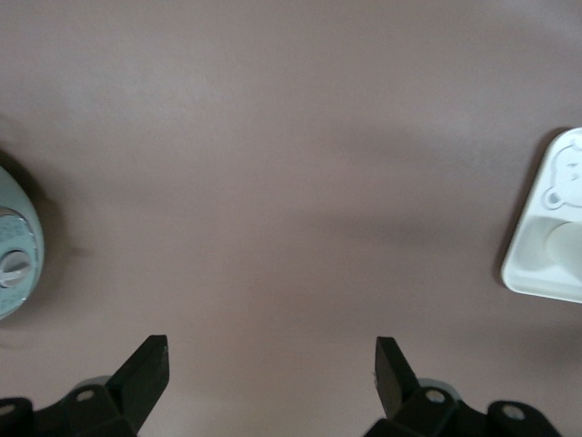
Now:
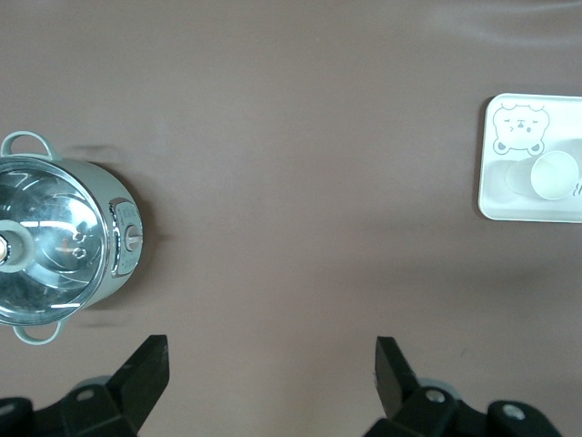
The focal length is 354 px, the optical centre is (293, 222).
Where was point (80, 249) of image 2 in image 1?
out of view
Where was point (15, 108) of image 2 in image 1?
out of view
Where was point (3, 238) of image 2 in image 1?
out of view
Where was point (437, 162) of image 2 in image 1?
[462, 206]
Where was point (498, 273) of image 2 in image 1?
[502, 350]
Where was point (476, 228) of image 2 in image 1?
[489, 295]
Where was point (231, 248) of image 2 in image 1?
[168, 277]
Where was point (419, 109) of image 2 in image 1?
[456, 130]
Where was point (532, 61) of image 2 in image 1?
out of view
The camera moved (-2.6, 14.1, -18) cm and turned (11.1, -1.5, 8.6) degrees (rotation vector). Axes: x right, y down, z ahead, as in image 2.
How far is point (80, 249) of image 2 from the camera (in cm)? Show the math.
Match in image 1: out of view, so can't triangulate
Depth ~ 53.5 cm
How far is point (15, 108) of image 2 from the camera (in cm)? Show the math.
Match in image 1: out of view, so can't triangulate
Depth ~ 60.3 cm
